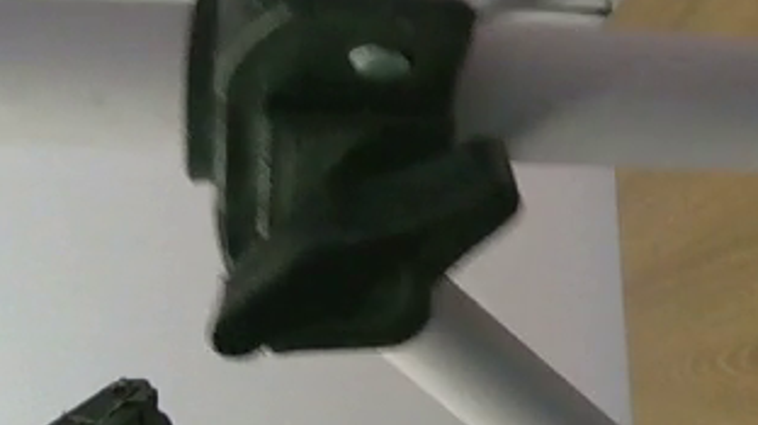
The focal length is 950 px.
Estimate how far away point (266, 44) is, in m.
0.094
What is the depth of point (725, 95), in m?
0.117
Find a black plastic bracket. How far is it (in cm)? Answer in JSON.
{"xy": [355, 197], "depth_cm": 9.5}
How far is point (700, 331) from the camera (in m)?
0.586
